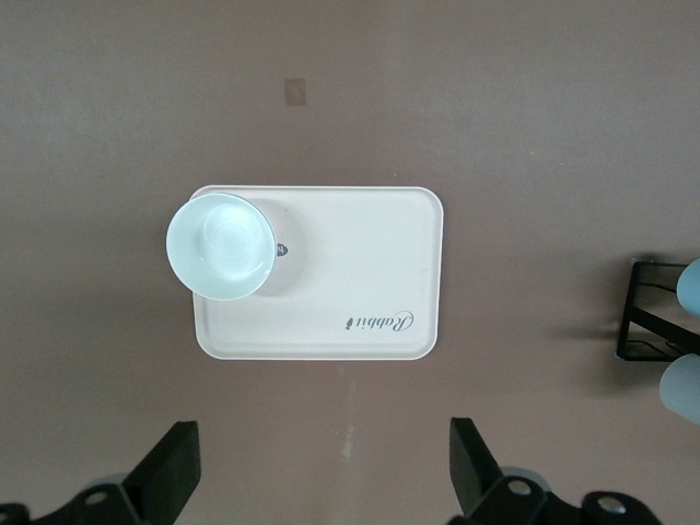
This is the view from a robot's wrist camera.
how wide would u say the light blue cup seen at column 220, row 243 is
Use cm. 11.9 cm
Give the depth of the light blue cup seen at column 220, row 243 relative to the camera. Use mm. 508 mm
